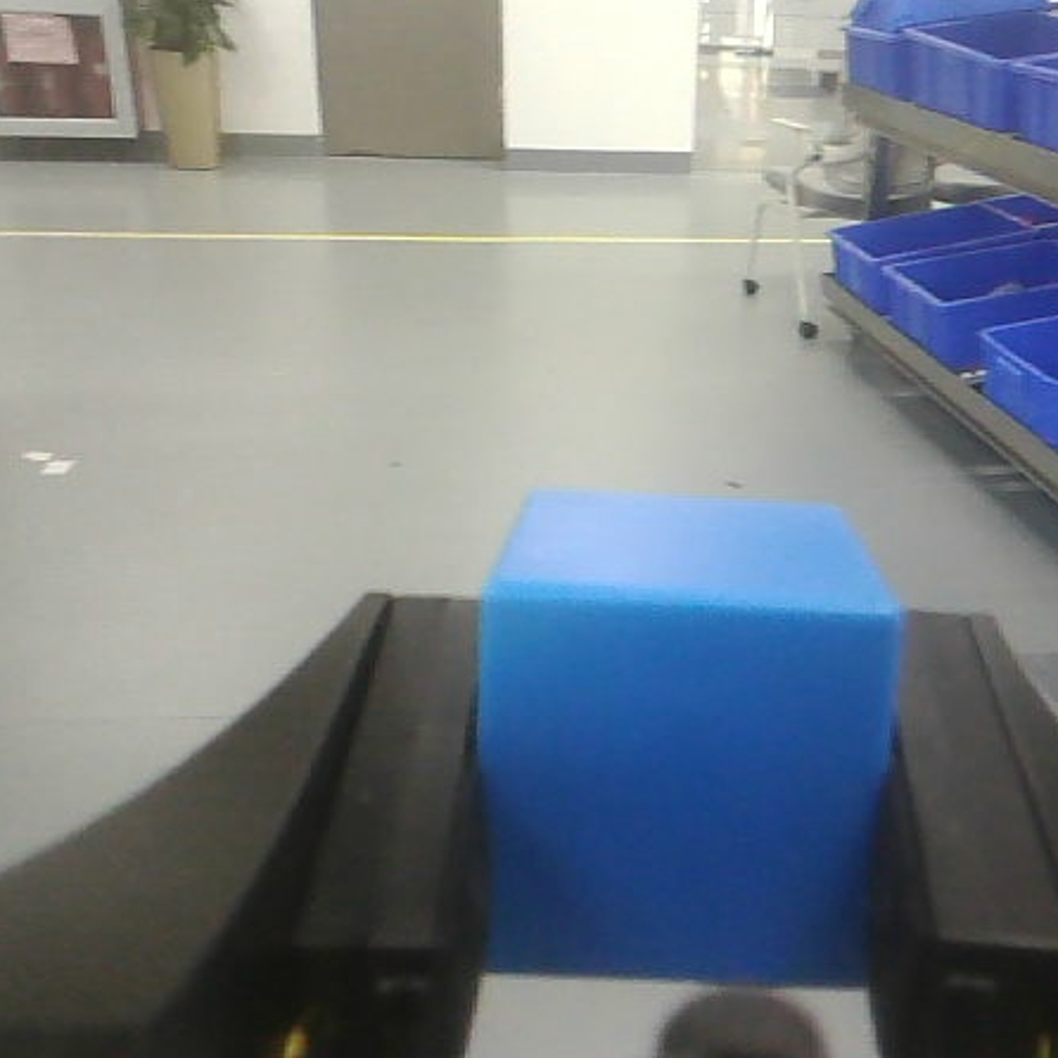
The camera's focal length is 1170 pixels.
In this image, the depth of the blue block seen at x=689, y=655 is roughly 9.2 cm.
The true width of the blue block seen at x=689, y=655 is 3.3 cm.
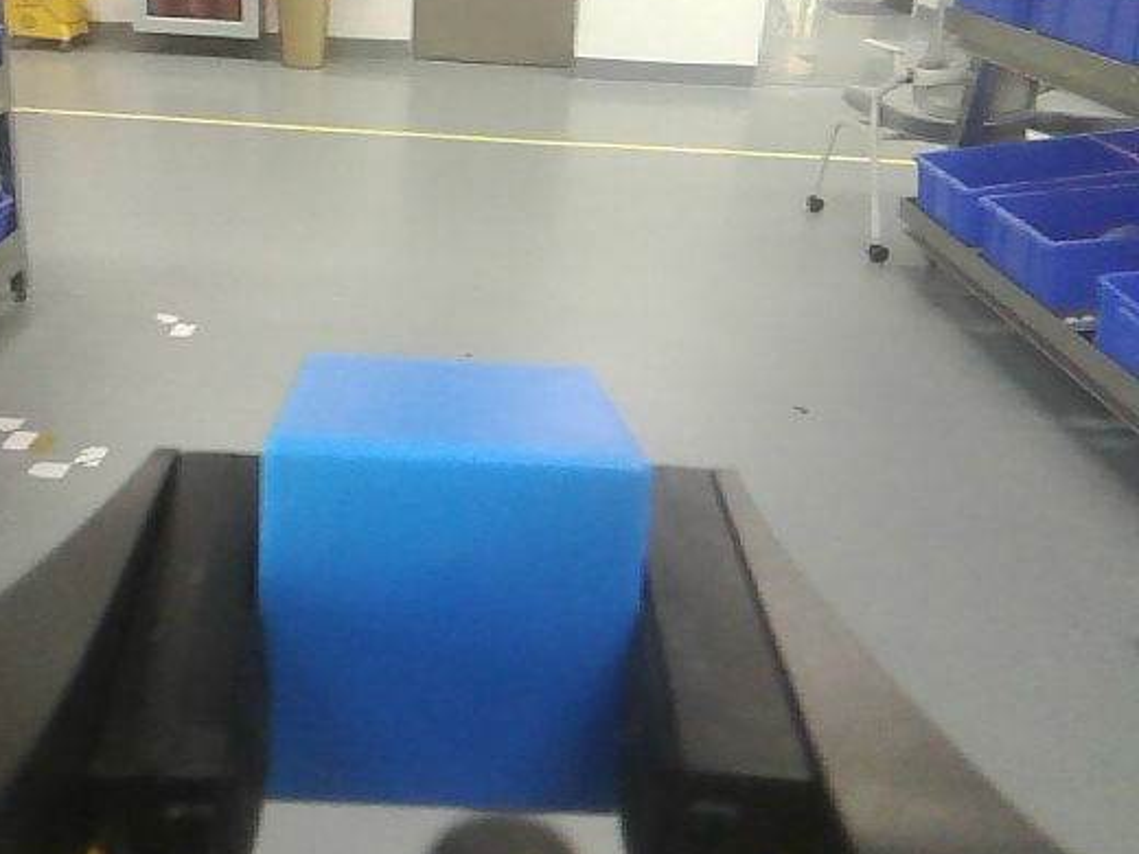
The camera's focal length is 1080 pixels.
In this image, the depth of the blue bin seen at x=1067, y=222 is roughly 241.9 cm.
